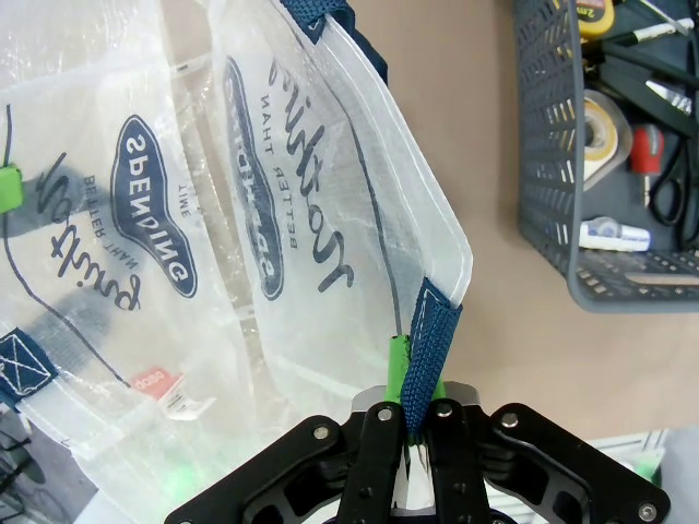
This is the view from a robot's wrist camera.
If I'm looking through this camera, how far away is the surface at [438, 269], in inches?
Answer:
4.8in
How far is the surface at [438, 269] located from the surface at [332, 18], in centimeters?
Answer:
8.9cm
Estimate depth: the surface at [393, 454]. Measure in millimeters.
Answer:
88mm
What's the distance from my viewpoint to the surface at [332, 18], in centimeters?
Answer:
11.1cm
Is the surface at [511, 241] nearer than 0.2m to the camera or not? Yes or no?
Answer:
no
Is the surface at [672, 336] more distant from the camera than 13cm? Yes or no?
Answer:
yes
